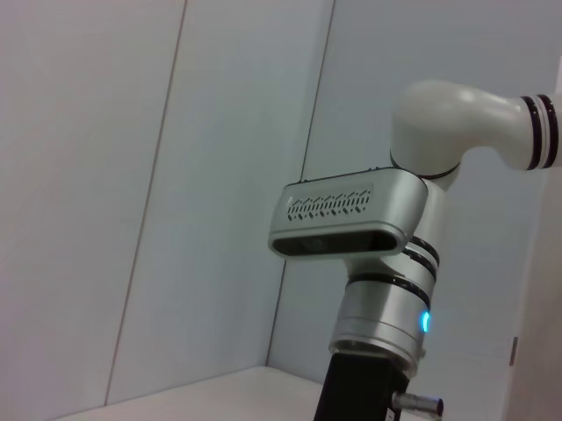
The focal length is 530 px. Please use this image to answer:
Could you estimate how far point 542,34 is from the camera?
0.82 metres

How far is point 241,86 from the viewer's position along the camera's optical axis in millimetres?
770

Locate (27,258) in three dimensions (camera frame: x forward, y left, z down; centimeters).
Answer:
(50.4, 23.1, 4.2)

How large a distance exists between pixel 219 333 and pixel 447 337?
346 mm

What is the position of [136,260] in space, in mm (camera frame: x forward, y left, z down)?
(631, 163, 57)

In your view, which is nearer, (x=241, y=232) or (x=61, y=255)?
(x=61, y=255)

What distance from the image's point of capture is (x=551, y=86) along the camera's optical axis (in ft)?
2.63

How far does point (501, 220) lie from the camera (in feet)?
2.65

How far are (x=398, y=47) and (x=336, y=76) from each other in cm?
11.6

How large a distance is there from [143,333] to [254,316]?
265mm

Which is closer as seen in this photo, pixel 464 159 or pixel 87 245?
pixel 87 245

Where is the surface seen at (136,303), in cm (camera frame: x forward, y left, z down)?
(64.1, 16.5, 10.8)

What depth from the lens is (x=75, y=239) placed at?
55.0 cm

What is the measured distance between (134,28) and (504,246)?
0.59m

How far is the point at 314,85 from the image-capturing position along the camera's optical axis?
3.181 feet

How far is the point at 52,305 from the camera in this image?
0.54 meters

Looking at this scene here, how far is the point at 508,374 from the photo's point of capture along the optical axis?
776mm

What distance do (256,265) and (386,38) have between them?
1.490ft

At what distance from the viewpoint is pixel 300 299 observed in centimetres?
93.6

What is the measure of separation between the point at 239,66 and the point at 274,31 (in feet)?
0.37
